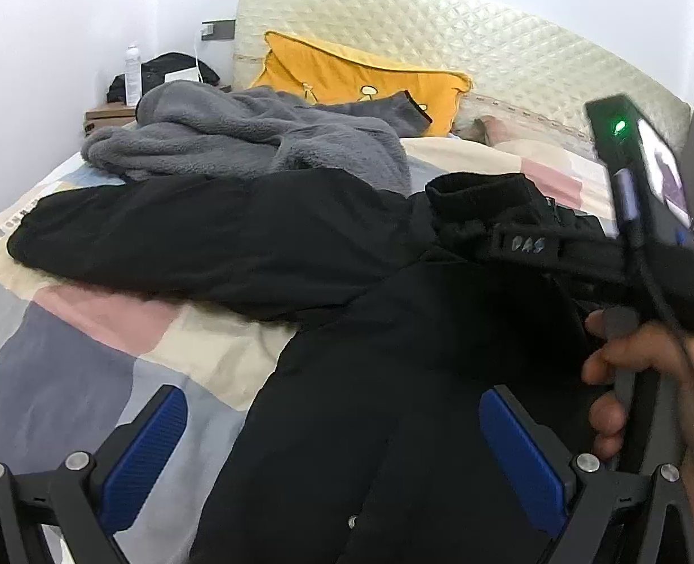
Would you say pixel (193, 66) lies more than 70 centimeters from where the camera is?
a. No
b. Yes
b
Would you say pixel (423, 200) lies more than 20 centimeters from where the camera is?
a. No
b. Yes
b
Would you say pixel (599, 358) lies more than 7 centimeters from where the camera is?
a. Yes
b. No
a
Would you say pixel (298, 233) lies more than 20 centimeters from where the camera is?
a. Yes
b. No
a
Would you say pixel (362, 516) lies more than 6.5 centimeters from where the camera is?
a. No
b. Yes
b
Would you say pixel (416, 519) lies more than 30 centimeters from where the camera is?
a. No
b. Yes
a
